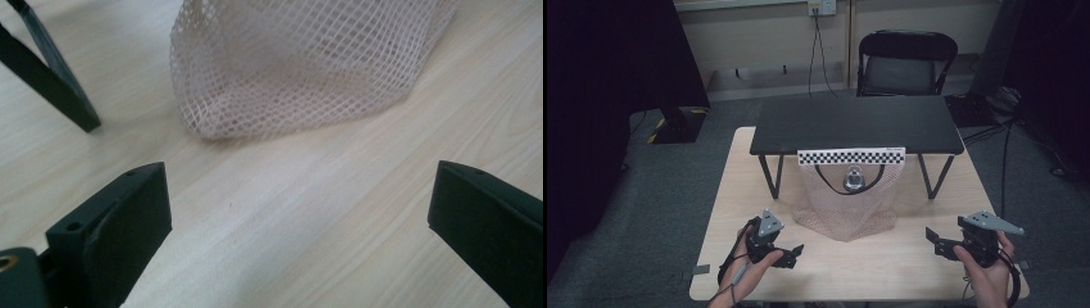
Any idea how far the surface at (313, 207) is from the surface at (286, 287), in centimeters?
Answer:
5.2
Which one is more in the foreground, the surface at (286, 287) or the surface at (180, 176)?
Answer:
surface at (286, 287)
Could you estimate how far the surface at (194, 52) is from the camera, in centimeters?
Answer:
19.7
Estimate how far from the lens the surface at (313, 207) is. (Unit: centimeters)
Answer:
18.4
